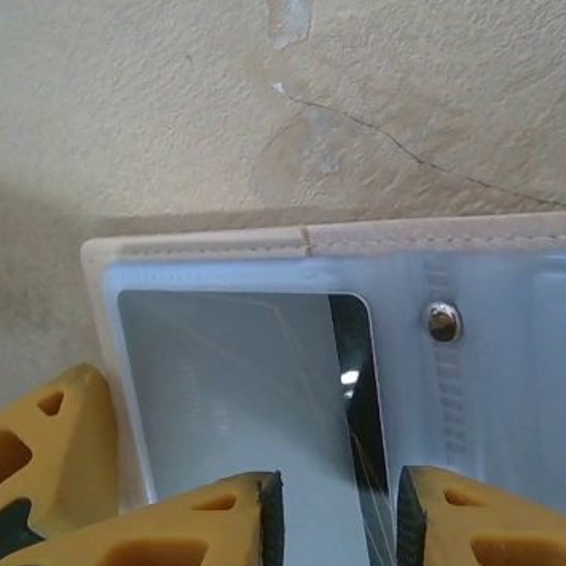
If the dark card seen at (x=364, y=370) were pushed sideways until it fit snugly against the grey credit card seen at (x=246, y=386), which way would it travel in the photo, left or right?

left

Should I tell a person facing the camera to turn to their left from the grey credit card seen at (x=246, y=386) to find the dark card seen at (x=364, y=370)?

yes

